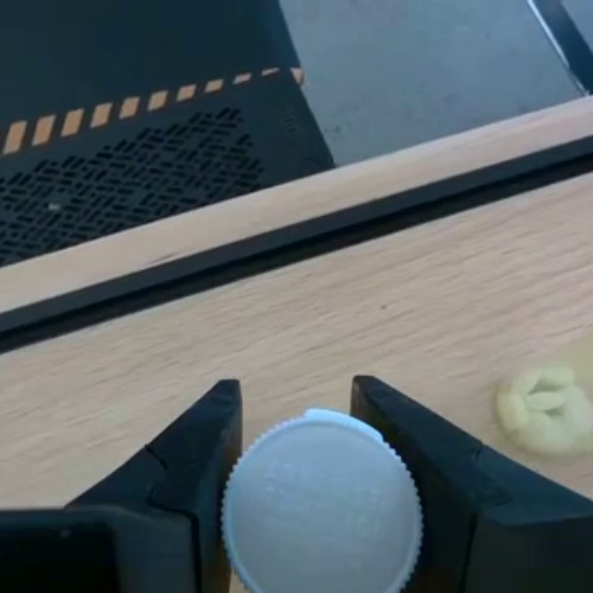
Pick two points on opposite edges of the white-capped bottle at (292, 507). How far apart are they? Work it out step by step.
Actual size ≈ 2.6 cm
Opposite edges: (223, 507), (420, 507)
Apparent size = 420 − 223 = 197 px
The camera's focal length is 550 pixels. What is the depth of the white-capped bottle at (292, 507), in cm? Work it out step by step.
Distance = focal length × actual size / apparent size = 550 × 2.6 / 197 = 7.3 cm
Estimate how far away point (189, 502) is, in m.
0.060
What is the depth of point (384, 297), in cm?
14.6
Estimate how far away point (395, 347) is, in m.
0.142
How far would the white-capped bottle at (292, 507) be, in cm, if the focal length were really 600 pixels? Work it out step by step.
Distance = focal length × actual size / apparent size = 600 × 2.6 / 197 = 7.9 cm
